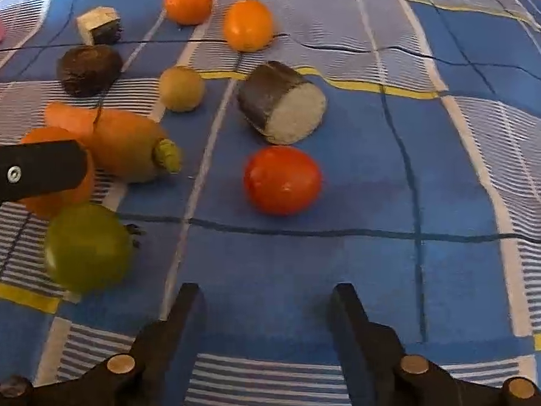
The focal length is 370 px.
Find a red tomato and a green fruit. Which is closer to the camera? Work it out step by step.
Red tomato: at (282, 180), depth: about 14.2 cm
Green fruit: at (86, 246), depth: about 11.5 cm
Comparison: 11.5 < 14.2
Answer: green fruit
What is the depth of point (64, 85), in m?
0.203
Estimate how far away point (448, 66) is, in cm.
23.2
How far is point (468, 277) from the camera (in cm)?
12.8
